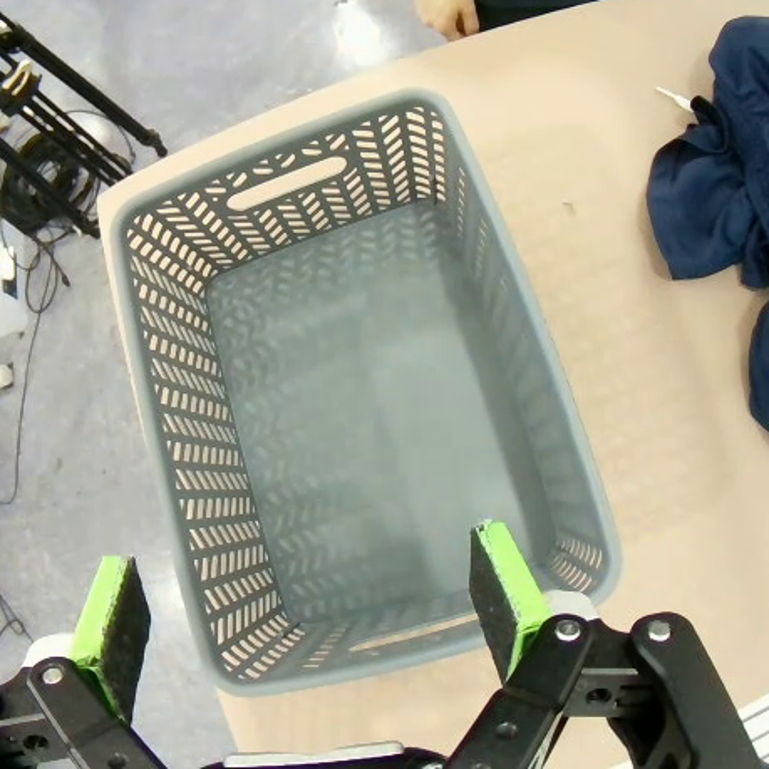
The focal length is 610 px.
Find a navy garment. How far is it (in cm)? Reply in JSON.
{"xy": [751, 190], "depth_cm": 34.8}
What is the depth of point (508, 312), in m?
0.341
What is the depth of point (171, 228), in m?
0.401
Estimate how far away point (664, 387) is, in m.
0.382
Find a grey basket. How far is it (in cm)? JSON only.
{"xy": [354, 396], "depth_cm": 43.2}
